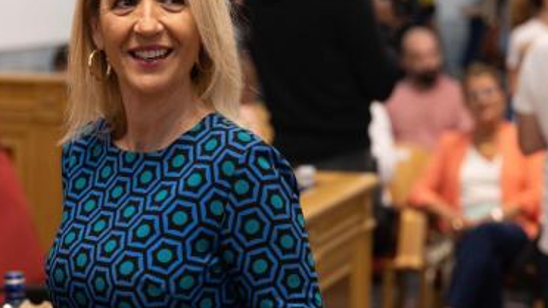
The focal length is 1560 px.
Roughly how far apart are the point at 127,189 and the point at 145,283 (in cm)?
15

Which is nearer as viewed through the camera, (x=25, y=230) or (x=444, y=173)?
(x=25, y=230)

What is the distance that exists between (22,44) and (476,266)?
9.25ft

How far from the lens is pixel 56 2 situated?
8.19 meters

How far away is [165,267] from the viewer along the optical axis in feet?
6.51

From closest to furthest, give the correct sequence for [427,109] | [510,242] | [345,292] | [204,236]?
[204,236]
[345,292]
[510,242]
[427,109]

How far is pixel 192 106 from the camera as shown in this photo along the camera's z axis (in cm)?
211

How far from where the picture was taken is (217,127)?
2.06m

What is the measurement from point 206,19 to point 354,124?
137 inches

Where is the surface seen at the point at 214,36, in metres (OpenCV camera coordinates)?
(-0.08, -0.16, 2.07)

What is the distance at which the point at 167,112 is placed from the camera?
82.4 inches

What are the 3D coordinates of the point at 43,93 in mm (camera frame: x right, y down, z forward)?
(-1013, -266, 6821)

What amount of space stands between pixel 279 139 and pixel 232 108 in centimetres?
347

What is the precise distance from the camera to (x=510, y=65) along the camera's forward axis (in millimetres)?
8090

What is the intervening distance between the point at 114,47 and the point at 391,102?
5.83m

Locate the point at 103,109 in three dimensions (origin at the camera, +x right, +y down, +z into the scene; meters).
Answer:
(-0.24, -0.06, 2.22)

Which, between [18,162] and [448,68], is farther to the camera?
[448,68]

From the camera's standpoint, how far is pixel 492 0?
1136cm

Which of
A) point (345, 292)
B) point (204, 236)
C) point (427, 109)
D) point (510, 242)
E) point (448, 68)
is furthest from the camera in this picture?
point (448, 68)

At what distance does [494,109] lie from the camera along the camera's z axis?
670cm

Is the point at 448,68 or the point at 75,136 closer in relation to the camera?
the point at 75,136

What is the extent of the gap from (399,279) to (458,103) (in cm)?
153

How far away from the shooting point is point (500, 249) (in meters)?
6.37
